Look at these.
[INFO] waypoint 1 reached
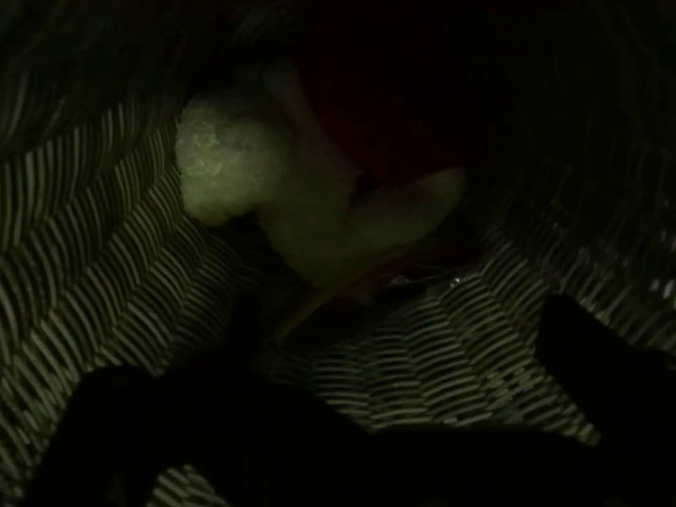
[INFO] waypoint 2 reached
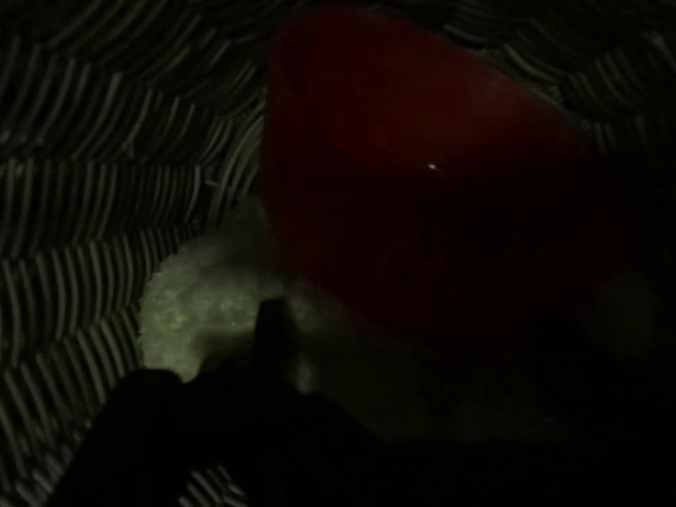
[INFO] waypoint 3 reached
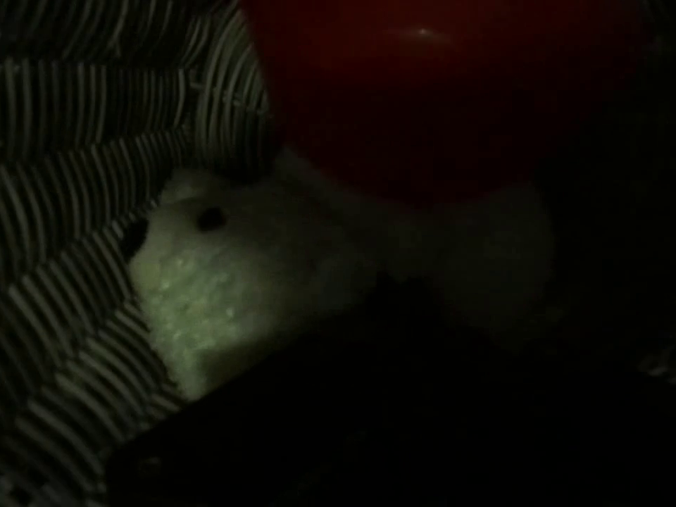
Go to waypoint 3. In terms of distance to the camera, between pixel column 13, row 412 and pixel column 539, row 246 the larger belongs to pixel column 539, row 246.
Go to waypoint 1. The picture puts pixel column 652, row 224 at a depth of 22 cm.
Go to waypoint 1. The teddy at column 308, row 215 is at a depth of 31 cm.
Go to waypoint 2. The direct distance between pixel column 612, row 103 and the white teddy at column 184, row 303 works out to 16 cm.
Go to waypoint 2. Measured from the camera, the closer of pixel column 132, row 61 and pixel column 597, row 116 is pixel column 132, row 61.
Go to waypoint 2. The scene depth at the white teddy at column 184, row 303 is 16 cm.
